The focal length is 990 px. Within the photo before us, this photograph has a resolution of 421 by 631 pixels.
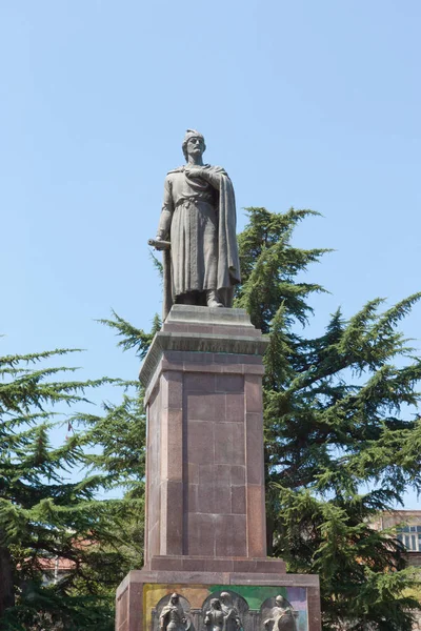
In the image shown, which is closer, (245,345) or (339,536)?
(245,345)

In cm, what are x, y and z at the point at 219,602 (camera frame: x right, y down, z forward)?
(10, 319, 1099)

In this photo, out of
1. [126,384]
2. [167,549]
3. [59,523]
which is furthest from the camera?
[126,384]

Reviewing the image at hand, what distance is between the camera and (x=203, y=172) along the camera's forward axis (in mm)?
13664

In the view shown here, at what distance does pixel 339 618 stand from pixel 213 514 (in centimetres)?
1165

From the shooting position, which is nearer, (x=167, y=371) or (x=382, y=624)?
(x=167, y=371)

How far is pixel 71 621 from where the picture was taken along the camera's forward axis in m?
21.0

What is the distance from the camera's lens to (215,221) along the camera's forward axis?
1364 cm

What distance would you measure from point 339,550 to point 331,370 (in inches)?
221

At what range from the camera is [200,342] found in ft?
40.9

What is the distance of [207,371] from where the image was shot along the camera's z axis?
12367 mm

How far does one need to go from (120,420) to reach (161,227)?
11.0 m

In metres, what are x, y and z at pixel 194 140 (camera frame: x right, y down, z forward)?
(-0.23, -2.49, 14.05)

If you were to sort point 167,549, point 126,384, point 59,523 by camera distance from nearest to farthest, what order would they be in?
point 167,549
point 59,523
point 126,384

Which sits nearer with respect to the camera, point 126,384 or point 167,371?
point 167,371

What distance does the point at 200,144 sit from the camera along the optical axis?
14.1m

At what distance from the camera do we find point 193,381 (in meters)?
12.4

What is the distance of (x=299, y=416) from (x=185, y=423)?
1183 cm

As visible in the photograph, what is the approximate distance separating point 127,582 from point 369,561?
12.8 meters

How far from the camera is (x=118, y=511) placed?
22.1 meters

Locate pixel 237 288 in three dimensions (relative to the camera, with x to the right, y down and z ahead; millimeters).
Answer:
(709, -709, 26125)

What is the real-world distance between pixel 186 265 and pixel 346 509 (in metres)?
10.9

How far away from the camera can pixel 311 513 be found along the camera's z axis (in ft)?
72.9
